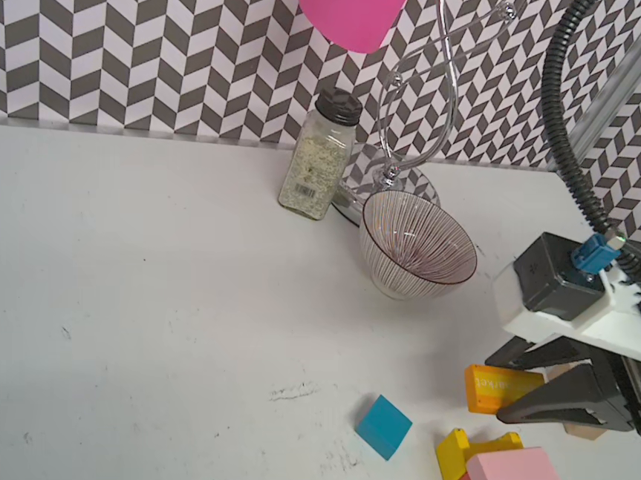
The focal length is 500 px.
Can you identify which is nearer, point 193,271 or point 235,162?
point 193,271

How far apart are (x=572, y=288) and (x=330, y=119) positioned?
26.6 centimetres

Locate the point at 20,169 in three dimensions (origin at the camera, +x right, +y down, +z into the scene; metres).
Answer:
(-0.240, -0.052, 0.412)

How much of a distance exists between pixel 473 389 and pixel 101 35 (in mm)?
420

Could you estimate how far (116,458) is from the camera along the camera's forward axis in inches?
11.41

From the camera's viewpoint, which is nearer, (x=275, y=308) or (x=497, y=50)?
(x=275, y=308)

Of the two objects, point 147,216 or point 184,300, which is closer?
point 184,300

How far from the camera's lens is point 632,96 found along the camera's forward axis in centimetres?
77.8

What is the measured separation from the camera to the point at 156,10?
0.461m

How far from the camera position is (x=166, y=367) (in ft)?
1.112

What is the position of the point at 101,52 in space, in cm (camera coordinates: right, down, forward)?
(-20.0, -16.2, 46.7)

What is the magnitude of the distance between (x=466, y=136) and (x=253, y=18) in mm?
380

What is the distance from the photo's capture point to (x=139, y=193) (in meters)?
0.446

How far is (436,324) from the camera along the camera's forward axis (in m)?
0.464

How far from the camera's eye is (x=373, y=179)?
0.564 meters

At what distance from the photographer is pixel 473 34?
62.4cm

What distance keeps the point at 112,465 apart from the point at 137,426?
24mm

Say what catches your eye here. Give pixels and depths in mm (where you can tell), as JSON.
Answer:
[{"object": "ribbed glass bowl", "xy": [418, 248]}, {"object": "spice jar", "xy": [318, 166], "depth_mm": 466}]
